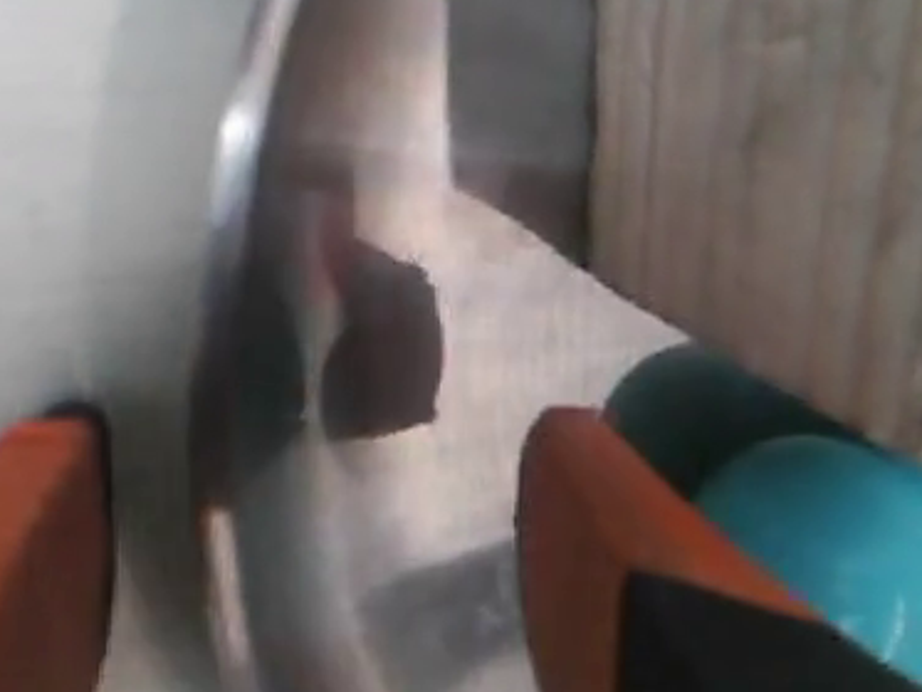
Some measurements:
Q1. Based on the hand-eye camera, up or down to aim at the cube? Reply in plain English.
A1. Direction: up.

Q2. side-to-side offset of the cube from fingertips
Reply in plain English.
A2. It comes to 4.0 centimeters right.

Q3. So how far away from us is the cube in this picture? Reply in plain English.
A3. 10.7 centimeters or so.

